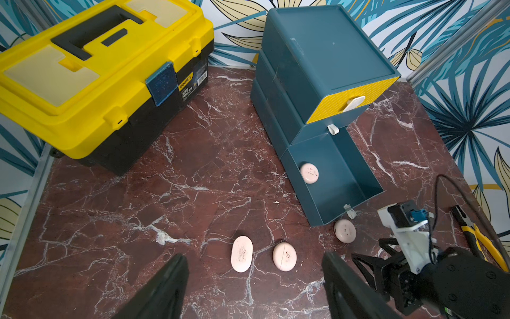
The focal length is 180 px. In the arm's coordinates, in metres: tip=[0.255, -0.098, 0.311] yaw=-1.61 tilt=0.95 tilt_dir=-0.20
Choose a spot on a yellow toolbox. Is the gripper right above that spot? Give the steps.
Yellow toolbox: at (107, 74)
Where the gripper would land: (220, 255)
Gap right in the image: about -0.197 m
Gap up in the image: about 0.226 m
Image right, in the arm's axes = (cos(yaw), sin(yaw)) = (cos(-1.61), sin(-1.61)) = (-0.039, -0.999)
Image up, in the arm's axes = (-sin(yaw), cos(yaw)) = (0.999, -0.039)
Move = gap right * image right + gap up * image up = -0.197 * (-0.039, -0.999) + 0.226 * (0.999, -0.039) = (0.233, 0.188) m
Goal = tip + move = (0.255, -0.098) + (0.233, 0.188) = (0.488, 0.090) m
Distance to move = sqrt(0.233^2 + 0.188^2) = 0.299 m
Lined up (within 0.02 m)? 0.299 >= 0.02, so no
